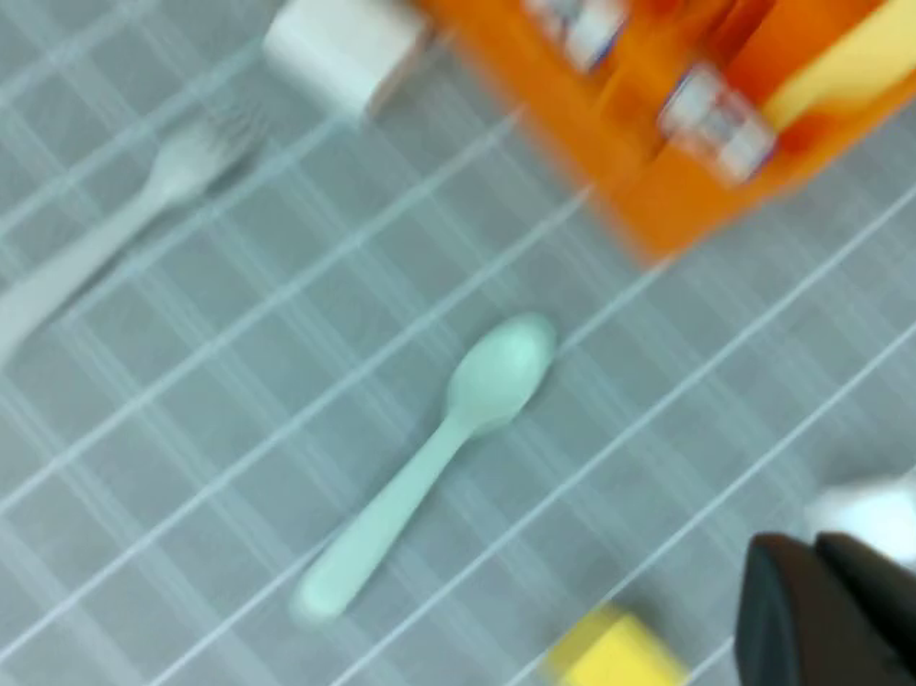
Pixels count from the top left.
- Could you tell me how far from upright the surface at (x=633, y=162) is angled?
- ~1 degree
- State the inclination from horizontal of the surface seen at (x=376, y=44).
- ~3 degrees
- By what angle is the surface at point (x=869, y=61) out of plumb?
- ~58 degrees
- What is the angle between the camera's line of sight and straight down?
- ~10 degrees
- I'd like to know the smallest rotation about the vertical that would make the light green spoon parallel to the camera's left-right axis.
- ~53 degrees
